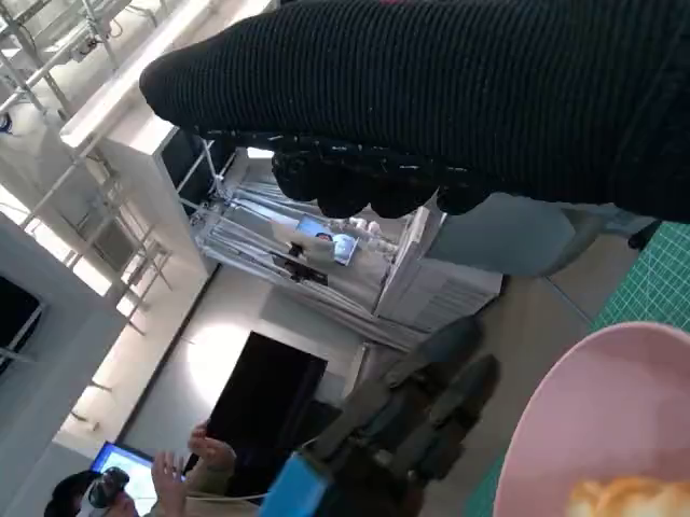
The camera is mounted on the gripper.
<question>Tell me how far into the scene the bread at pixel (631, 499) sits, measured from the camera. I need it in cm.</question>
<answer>23.1</answer>
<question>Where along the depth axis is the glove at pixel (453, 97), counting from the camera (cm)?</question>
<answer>7.1</answer>
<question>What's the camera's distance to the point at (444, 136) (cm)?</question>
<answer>7.4</answer>
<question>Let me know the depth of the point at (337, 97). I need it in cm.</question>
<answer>7.8</answer>
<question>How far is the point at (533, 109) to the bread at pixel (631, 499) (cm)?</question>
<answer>25.5</answer>
